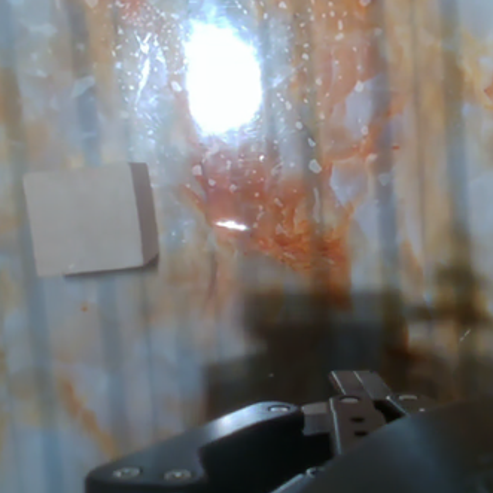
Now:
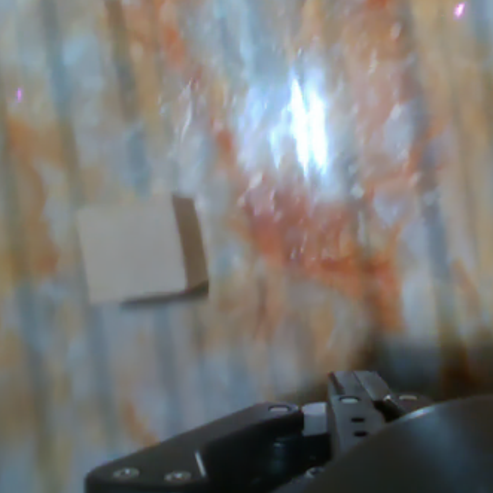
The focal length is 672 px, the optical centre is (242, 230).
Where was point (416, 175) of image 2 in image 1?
[373, 154]
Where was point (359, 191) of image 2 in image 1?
[317, 167]
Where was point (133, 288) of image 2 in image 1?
[85, 260]
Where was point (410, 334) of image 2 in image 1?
[356, 314]
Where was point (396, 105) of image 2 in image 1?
[360, 79]
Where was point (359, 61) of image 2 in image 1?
[326, 30]
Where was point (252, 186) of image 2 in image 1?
[208, 155]
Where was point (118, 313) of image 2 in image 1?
[61, 284]
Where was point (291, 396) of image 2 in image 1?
[237, 374]
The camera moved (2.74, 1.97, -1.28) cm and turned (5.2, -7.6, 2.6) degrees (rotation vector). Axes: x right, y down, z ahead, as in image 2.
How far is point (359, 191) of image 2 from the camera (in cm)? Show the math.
Same point in image 1: (317, 167)
Lens distortion: small
With the camera's turn undone = (317, 167) rotated by (-5.2, 7.6, -2.6) degrees = (407, 222)
Disparity in x = 407 - 359 = 48 px
Pixels from centre = 407 - 242 = 165 px
Depth = (focal length * move right - pixels from centre * move ahead) / disparity = (672 * 2.74 - 165 * (-1.28)) / 48 = (1841.28 - (-211.2)) / 48 = 2052.48 / 48 = 42.8 cm
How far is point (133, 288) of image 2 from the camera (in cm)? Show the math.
Same point in image 1: (85, 260)
Lens distortion: small
With the camera's turn undone = (85, 260) rotated by (-5.2, 7.6, -2.6) degrees = (179, 325)
Disparity in x = 179 - 133 = 46 px
Pixels from centre = 179 - 242 = -63 px
Depth = (focal length * move right - pixels from centre * move ahead) / disparity = (672 * 2.74 - (-63) * (-1.28)) / 46 = (1841.28 - 80.64) / 46 = 1760.64 / 46 = 38.3 cm
